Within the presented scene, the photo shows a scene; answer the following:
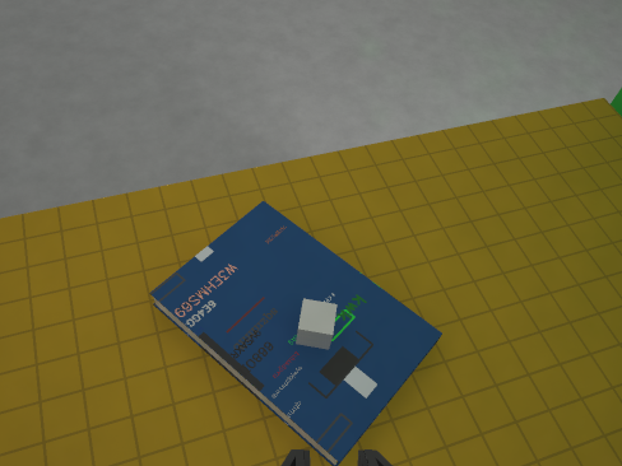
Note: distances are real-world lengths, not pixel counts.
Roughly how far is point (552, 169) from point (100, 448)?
0.534 m

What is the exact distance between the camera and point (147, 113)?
1.642 m

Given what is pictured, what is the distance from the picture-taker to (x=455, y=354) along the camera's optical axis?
1.583 feet

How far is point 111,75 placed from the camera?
1.726 meters

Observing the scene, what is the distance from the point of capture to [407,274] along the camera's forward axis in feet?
1.730

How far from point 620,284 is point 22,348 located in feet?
1.797

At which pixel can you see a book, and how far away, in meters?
[260,321], 0.461 meters

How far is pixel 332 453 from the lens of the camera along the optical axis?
1.321 ft

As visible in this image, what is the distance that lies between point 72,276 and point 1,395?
0.114 m

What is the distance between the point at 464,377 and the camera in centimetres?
47.0

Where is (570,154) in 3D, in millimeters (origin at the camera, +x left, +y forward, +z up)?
(-296, 644, 89)

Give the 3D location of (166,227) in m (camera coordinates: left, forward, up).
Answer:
(0.140, 0.534, 0.005)

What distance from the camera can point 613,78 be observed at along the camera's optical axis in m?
1.943

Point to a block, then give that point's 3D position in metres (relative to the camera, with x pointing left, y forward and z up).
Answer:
[316,324], at (-0.004, 0.434, -0.072)

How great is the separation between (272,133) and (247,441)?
130.2 cm

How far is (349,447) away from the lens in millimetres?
407
